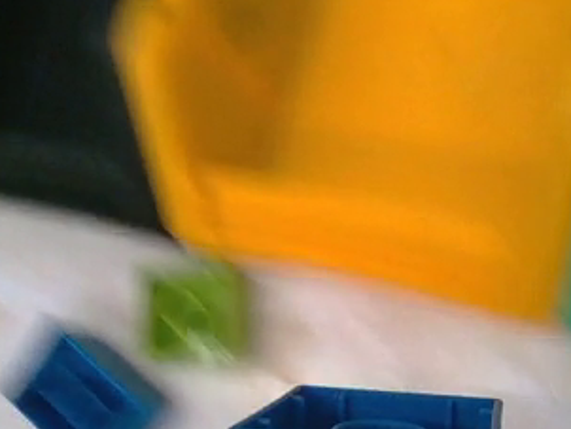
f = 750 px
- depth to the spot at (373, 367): 0.24 metres
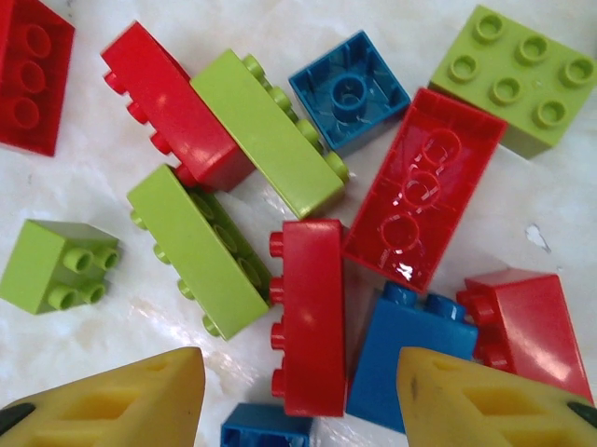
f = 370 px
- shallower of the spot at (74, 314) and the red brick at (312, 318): the red brick at (312, 318)
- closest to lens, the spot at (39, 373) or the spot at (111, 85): the spot at (111, 85)
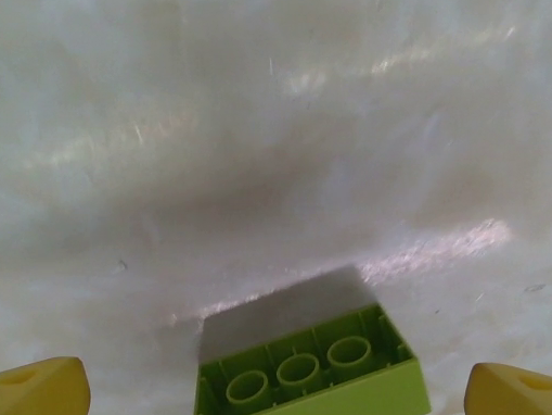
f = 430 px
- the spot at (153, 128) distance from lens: 0.12 metres
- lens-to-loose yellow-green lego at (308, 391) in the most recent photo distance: 0.11 metres
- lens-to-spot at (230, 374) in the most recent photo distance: 0.13 metres
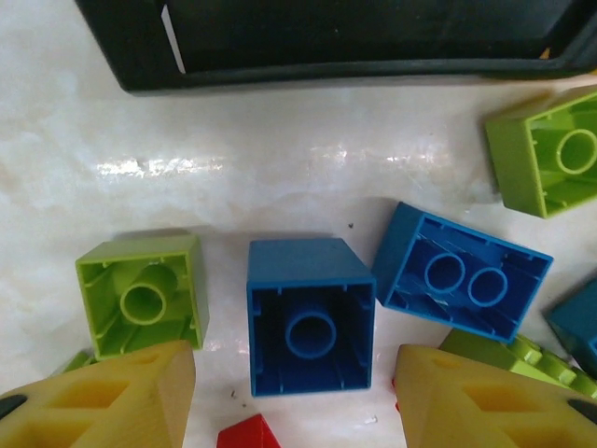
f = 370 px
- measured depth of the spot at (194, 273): 0.11 metres
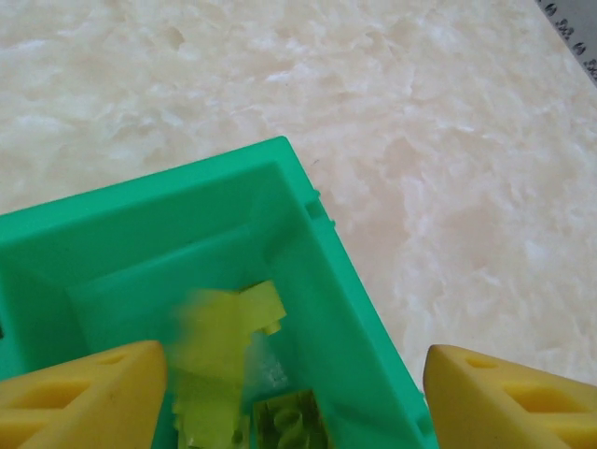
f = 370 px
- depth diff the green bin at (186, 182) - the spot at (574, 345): -0.12 metres
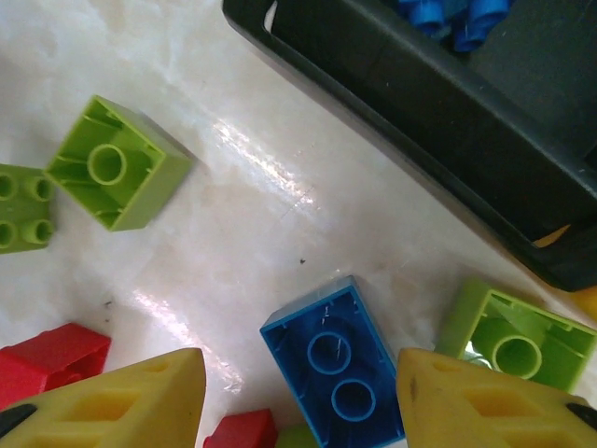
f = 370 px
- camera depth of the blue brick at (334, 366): 0.11 metres
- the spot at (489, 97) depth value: 0.08 metres
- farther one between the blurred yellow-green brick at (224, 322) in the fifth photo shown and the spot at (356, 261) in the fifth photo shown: the spot at (356, 261) in the fifth photo shown
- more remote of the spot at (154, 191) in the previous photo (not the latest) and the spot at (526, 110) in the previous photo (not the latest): the spot at (526, 110) in the previous photo (not the latest)
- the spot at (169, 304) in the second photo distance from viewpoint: 0.16 metres
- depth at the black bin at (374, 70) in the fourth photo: 0.09 metres
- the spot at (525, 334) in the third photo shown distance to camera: 0.15 metres
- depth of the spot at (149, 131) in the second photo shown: 0.16 metres
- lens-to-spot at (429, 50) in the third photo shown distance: 0.12 metres
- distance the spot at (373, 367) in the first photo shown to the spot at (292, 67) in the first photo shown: 0.11 metres
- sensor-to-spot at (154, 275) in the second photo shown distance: 0.16 metres
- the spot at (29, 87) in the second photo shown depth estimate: 0.16 metres
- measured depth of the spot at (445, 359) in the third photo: 0.15 metres
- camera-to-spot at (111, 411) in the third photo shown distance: 0.14 metres
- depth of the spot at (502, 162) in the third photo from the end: 0.12 metres
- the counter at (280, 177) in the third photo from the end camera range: 0.12 metres
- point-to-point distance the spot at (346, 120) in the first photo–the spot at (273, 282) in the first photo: 0.06 metres
